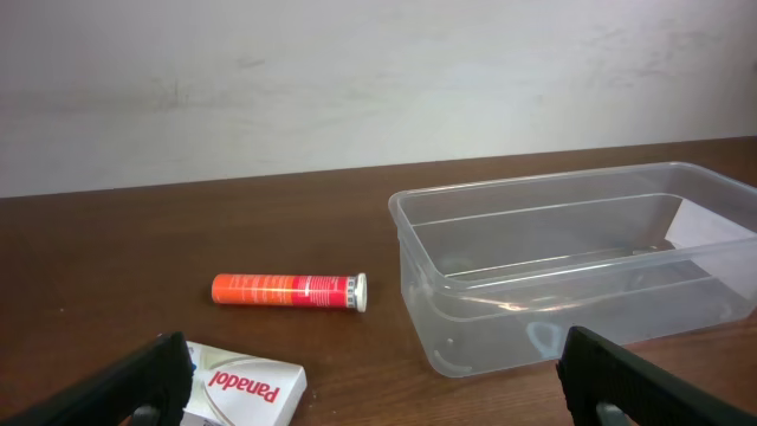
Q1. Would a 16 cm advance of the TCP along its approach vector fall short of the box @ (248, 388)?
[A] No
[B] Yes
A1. [A] No

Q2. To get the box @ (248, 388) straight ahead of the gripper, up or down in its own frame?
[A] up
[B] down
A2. [B] down

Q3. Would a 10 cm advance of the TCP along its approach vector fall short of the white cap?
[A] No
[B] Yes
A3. [B] Yes

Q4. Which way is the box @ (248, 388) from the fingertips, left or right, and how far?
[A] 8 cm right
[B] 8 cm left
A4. [B] 8 cm left

